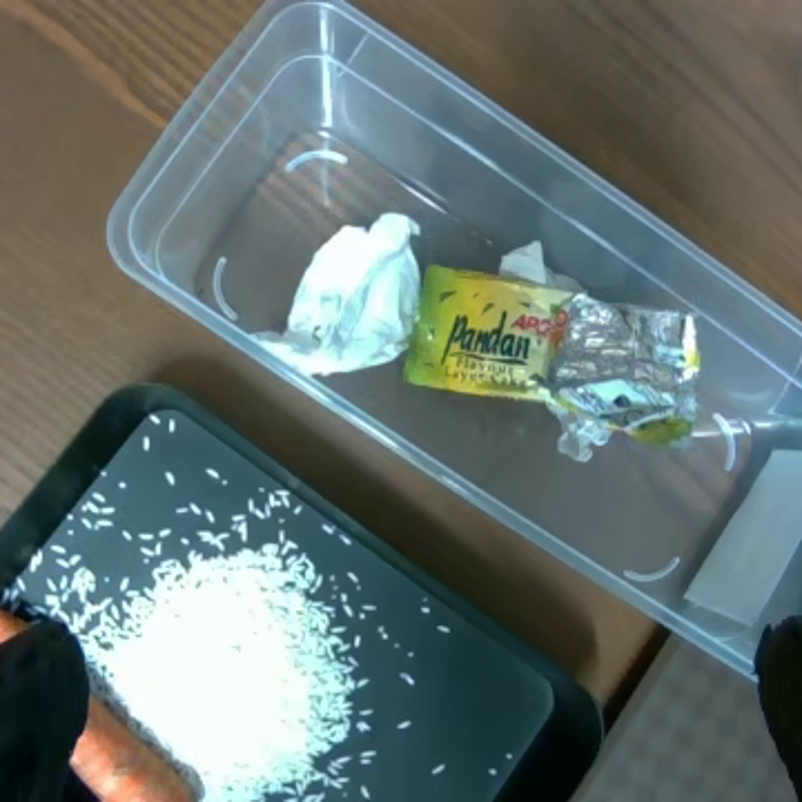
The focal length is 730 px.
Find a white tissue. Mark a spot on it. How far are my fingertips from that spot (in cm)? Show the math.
Where the fingertips would meet: pixel (410, 658), depth ≈ 9.5 cm
White tissue: pixel (355, 299), depth ≈ 32.6 cm
Forward = object depth - fingertip depth = 32.6 - 9.5 = 23.1 cm
Right of the fingertips ≈ -2.7 cm
Down from the fingertips ≈ -8.0 cm
Straight-line distance = √(forward² + right² + down²) = √(23.1² + (-2.7)² + (-8.0)²) = 24.6 cm
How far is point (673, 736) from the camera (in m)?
0.373
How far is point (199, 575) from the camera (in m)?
0.342
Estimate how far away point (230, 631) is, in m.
0.343
